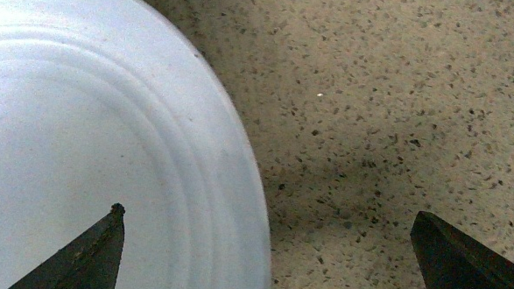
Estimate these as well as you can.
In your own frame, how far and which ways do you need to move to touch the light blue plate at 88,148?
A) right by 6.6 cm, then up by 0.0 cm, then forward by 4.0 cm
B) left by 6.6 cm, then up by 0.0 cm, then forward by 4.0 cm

B) left by 6.6 cm, then up by 0.0 cm, then forward by 4.0 cm

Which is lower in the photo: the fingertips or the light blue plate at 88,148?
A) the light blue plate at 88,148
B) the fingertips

B) the fingertips

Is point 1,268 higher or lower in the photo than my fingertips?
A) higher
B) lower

B) lower

